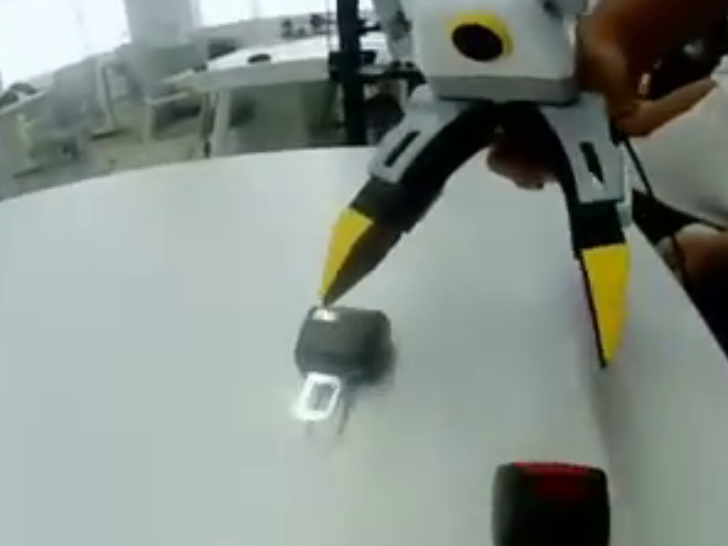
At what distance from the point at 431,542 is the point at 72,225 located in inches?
22.54

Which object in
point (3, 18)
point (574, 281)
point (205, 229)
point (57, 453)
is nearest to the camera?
point (57, 453)

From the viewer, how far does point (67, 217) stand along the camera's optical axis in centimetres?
60.4

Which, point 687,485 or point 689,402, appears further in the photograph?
point 689,402

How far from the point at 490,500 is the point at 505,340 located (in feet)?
0.419

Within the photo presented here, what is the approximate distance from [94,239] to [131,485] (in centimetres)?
37.0

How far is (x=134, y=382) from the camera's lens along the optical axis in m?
0.311

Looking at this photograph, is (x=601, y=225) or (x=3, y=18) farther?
(x=3, y=18)

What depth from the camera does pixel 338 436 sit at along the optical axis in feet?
0.870

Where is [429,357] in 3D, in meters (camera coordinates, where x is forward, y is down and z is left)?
(0.319, 0.052, -0.041)

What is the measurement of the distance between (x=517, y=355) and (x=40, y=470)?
0.303 meters

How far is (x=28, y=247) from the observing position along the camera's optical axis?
0.542m

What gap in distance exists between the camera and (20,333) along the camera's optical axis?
0.374 m

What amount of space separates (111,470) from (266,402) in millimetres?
98

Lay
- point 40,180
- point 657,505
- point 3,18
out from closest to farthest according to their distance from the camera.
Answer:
1. point 657,505
2. point 40,180
3. point 3,18

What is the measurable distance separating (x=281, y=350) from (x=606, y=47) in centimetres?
27.8

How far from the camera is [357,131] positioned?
3.042 feet

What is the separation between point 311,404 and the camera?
0.286 meters

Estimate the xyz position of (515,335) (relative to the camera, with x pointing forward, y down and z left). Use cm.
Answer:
(33.6, 3.9, -10.1)

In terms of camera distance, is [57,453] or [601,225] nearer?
[601,225]

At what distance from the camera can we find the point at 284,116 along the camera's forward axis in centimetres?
214.2

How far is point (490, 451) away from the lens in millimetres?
252

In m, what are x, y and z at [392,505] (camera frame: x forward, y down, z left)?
(0.225, 0.107, -0.015)
